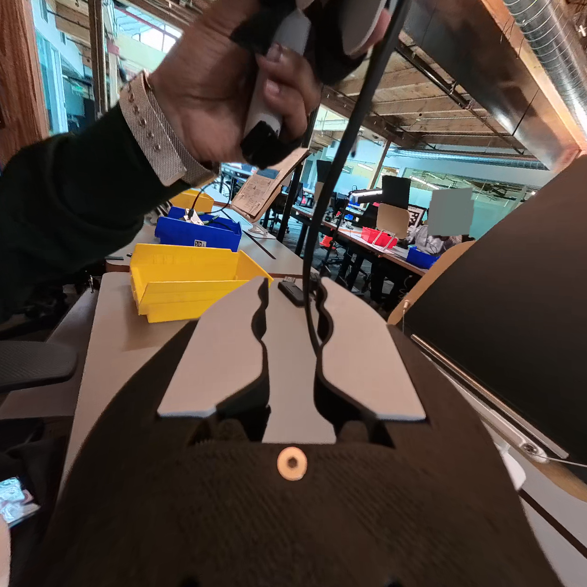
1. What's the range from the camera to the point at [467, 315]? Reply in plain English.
The point at [467, 315] sits 15.5 inches from the camera.
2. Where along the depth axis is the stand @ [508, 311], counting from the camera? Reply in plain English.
The range from the camera to the stand @ [508, 311] is 14.3 inches.
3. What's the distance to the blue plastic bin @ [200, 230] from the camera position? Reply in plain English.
Seen from the camera, the blue plastic bin @ [200, 230] lies at a depth of 34.2 inches.
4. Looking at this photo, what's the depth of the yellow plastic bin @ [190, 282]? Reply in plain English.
The depth at the yellow plastic bin @ [190, 282] is 19.6 inches.
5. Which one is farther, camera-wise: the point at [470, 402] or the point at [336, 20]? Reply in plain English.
When the point at [470, 402] and the point at [336, 20] are compared by camera distance, the farther is the point at [470, 402].
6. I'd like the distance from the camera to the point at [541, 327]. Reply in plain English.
From the viewpoint of this photo, the point at [541, 327] is 13.0 inches away.
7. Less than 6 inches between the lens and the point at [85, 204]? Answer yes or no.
No.
